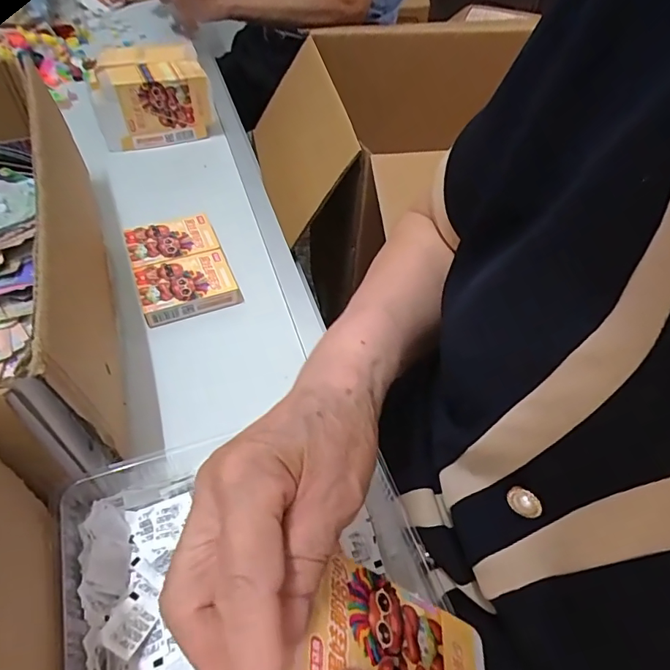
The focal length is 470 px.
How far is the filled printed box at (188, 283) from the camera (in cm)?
47.7
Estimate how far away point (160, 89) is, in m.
0.609
